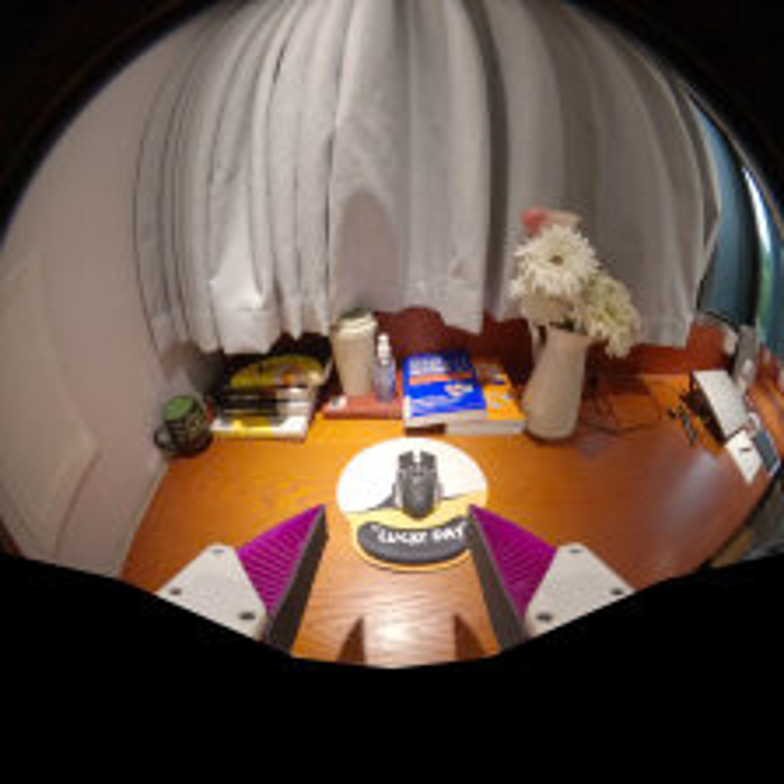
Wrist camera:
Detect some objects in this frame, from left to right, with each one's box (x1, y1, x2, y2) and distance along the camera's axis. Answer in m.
dark green mug: [154, 396, 214, 458], 0.480 m
beige travel cup: [329, 308, 378, 396], 0.527 m
mouse pad: [336, 438, 486, 570], 0.405 m
clear spray bottle: [374, 332, 396, 402], 0.550 m
black computer mouse: [392, 452, 441, 518], 0.407 m
blue book: [402, 350, 486, 427], 0.582 m
white flower: [514, 224, 598, 301], 0.337 m
white flower: [518, 294, 570, 326], 0.398 m
white vase: [522, 326, 592, 441], 0.491 m
pink flower: [522, 206, 581, 234], 0.355 m
white flower: [574, 273, 640, 357], 0.341 m
black cable: [581, 371, 662, 434], 0.557 m

